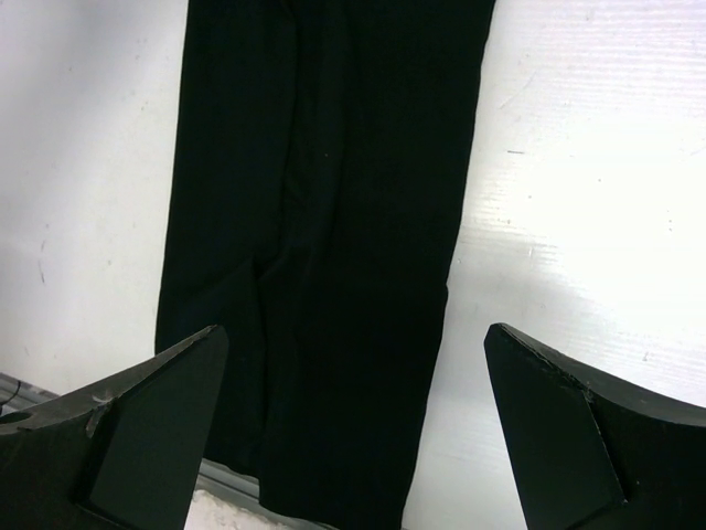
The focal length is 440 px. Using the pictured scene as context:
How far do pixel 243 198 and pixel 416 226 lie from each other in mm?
140

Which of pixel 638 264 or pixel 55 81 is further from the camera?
pixel 55 81

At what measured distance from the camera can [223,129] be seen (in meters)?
0.345

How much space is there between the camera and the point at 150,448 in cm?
9.5

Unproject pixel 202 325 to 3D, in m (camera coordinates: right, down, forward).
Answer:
(-0.128, 0.047, 0.356)

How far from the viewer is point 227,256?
0.349 m

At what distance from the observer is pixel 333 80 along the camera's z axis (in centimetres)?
30.8

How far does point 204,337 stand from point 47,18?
46.8 centimetres

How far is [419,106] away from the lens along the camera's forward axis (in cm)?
29.0

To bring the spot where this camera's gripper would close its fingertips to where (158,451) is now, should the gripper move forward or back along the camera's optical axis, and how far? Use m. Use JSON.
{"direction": "back", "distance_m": 0.051}

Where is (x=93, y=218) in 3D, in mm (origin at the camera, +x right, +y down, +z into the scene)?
(-253, -48, 410)

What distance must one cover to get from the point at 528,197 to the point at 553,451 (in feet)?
0.676

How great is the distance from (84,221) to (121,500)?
407mm

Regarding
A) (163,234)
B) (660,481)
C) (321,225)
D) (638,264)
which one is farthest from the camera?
(163,234)

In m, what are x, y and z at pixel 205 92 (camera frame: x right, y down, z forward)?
(-0.124, -0.143, 0.350)

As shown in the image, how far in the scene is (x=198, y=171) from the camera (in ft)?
1.169

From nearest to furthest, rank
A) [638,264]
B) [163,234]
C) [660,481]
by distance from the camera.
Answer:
[660,481] < [638,264] < [163,234]

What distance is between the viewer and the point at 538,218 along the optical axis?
0.272 m

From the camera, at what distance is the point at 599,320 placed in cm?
26.3

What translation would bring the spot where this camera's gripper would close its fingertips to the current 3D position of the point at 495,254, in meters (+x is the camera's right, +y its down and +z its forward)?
(0.091, -0.032, 0.133)

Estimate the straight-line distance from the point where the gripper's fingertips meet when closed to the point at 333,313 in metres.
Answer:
0.169

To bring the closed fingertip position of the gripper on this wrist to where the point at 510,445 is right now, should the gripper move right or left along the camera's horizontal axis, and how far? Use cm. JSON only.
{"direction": "right", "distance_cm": 4.6}

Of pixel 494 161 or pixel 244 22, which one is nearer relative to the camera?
pixel 494 161

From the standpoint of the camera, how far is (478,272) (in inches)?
11.27

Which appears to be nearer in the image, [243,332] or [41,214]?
[243,332]

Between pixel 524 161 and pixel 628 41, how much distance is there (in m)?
0.087

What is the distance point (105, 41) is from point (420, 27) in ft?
0.979
